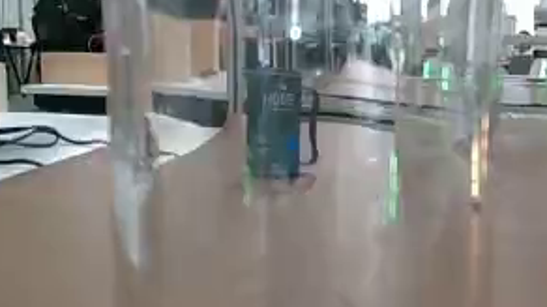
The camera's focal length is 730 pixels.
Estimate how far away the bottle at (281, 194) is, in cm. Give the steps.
Physical span: about 4.6 cm
Opposite edges: (115, 194), (487, 194)
Apparent span = 487 - 115 = 372 px
Distance from the camera = focal length * physical span / apparent span = 730 * 4.6 / 372 = 9.0 cm
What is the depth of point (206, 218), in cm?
8.3
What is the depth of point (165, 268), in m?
0.09
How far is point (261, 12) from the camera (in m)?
0.08
